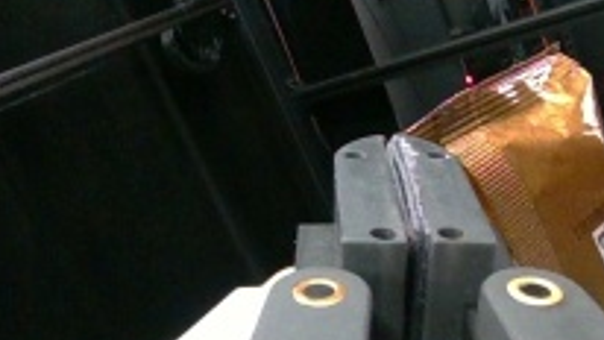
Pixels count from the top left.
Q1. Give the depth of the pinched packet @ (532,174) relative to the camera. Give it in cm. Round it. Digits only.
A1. 11

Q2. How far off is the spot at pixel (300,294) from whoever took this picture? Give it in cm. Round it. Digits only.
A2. 7

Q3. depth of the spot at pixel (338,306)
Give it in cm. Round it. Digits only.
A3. 7

